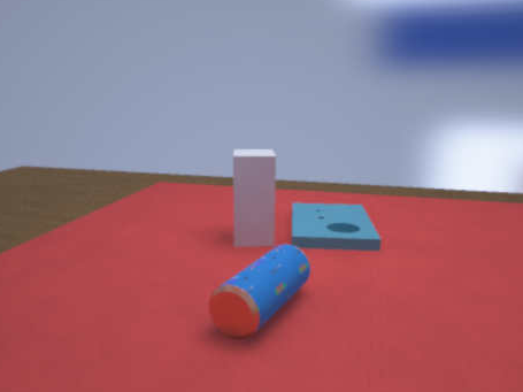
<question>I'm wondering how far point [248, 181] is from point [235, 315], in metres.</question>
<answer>0.266</answer>
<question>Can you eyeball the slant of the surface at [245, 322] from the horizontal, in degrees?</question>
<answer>90</answer>
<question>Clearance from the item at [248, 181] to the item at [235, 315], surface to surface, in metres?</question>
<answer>0.127</answer>
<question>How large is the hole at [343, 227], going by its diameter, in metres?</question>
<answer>0.051</answer>
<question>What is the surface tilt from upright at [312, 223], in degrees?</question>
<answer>90</answer>
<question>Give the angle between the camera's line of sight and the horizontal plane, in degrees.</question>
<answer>13</answer>
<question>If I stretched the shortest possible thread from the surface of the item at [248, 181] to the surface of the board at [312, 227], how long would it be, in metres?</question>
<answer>0.025</answer>
